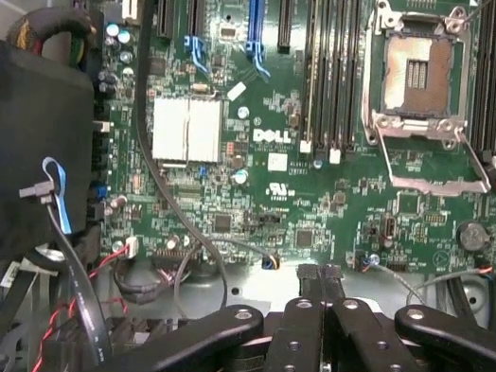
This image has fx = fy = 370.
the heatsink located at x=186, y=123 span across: 46 millimetres
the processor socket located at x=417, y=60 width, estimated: 46 millimetres
